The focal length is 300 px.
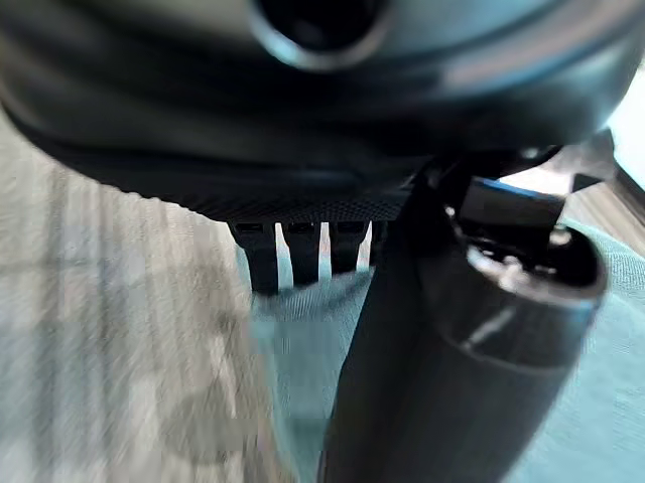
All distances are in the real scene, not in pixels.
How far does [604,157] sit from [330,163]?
0.05 metres

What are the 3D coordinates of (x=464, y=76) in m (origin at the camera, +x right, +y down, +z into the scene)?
(0.019, -0.027, 0.046)

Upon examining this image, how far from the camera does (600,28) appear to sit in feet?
0.13

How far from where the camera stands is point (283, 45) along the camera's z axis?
4.5 cm

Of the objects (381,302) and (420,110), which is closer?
(420,110)

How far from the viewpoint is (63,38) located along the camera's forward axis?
0.137 feet

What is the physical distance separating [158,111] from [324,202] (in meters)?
0.04

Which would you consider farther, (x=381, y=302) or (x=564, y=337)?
(x=381, y=302)

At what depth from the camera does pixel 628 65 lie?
4.5 cm

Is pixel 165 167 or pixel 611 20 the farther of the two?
pixel 165 167

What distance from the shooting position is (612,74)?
0.147ft

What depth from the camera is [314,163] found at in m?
0.06

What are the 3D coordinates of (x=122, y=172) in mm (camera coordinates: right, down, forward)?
(-43, -16, 61)

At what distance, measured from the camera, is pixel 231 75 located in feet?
0.16

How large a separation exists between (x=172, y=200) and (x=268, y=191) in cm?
2.4

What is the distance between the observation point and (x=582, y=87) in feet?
0.15

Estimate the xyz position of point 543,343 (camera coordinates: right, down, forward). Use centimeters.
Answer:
(3.3, 1.4, 4.9)

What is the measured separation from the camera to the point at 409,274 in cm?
6.3

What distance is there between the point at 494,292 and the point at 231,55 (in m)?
0.05

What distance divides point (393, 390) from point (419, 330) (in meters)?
0.02
